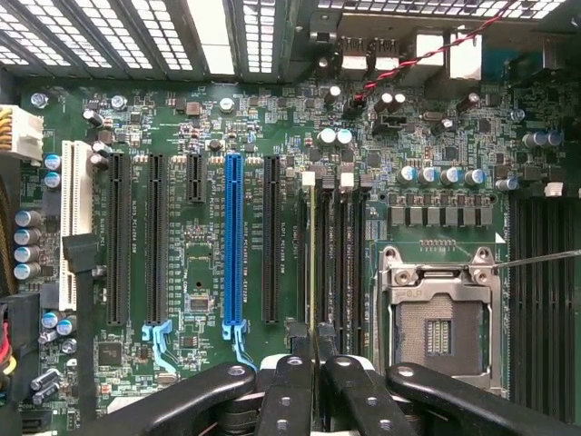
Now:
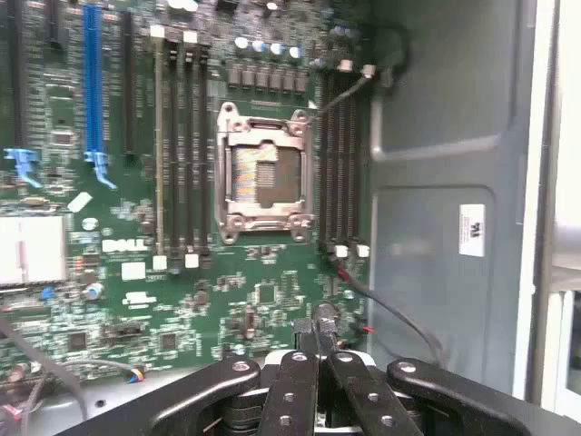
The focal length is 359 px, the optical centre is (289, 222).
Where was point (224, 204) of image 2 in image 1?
hidden
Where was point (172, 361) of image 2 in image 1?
out of view
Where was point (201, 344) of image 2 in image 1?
out of view
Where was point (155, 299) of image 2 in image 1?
out of view
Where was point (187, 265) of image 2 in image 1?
out of view
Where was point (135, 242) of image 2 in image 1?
out of view
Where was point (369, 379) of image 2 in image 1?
on the gripper
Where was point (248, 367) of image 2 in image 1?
on the gripper
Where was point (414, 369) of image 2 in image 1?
on the gripper
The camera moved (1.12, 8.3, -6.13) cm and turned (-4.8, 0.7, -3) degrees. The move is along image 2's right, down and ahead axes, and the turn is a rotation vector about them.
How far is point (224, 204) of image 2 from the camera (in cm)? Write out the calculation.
Match in image 1: hidden, so can't triangulate
Depth ≈ 26.3 cm
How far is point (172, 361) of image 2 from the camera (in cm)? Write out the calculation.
Match in image 1: out of view, so can't triangulate
Depth ≈ 26.6 cm
